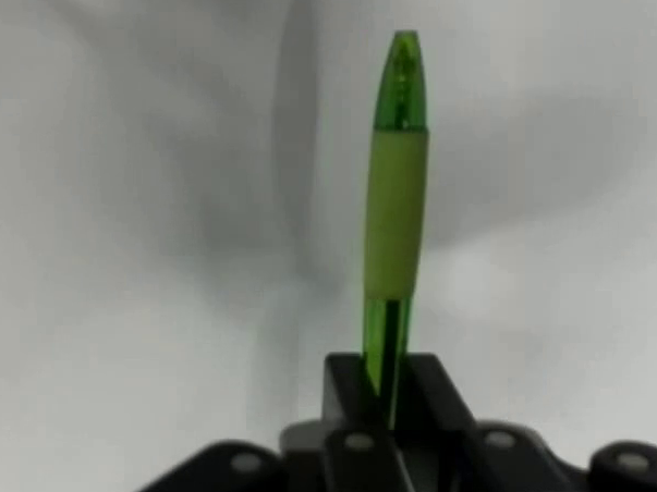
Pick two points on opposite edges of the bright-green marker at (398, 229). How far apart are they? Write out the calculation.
Physical size ≈ 1.1 cm
Edges: (363, 227), (422, 231)
Size in pixels = √((422 − 363)² + (231 − 227)²) = 59 px
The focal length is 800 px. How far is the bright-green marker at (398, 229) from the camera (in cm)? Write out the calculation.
Depth = focal length × physical size ÷ size in pixels = 800 × 1.1 ÷ 59 = 14.9 cm
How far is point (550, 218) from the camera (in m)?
0.219
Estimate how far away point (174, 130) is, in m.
0.209
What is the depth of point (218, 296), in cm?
23.1
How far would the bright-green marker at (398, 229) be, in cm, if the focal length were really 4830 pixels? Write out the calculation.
Depth = focal length × physical size ÷ size in pixels = 4830 × 1.1 ÷ 59 = 90.1 cm
